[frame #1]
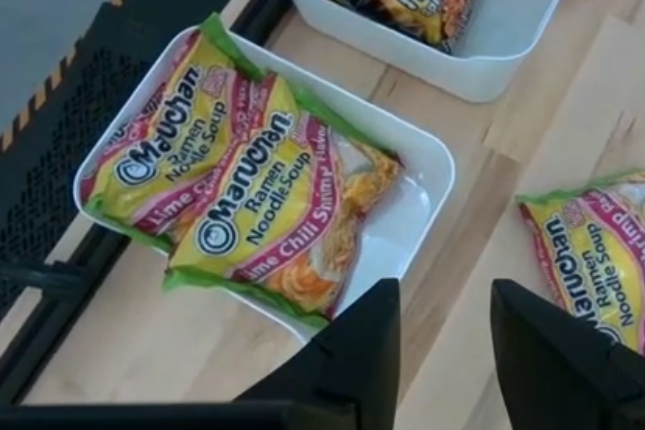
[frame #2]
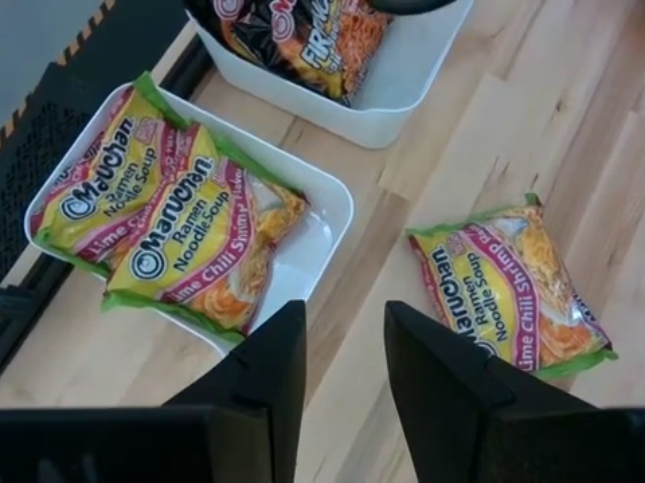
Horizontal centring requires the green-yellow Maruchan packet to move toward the left.
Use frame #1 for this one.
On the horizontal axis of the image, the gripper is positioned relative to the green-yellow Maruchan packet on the left.
